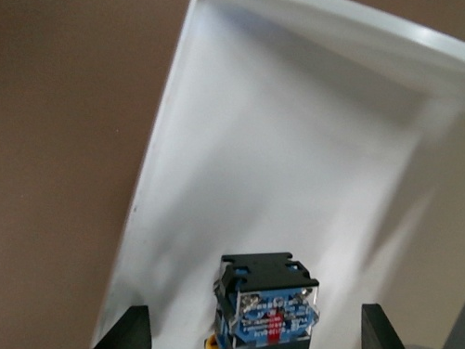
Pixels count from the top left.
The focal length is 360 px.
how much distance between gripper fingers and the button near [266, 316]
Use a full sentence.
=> The gap from the gripper tips to the button near [266, 316] is around 2.9 centimeters.
